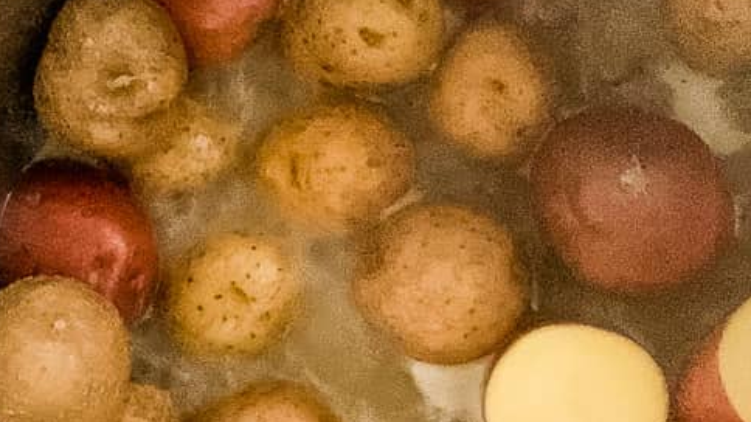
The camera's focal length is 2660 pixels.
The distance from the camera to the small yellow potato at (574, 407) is 45.9 cm.
